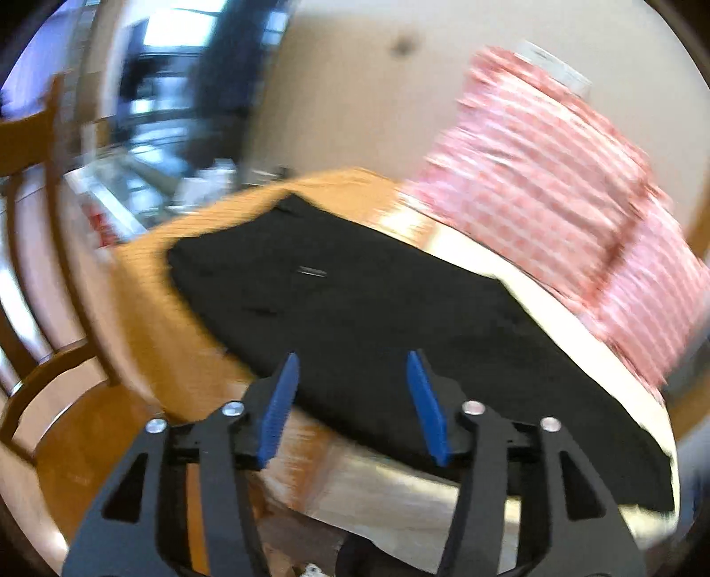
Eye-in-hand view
- Locate the pants with one point.
- 355,320
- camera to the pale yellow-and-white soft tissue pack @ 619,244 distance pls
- not found
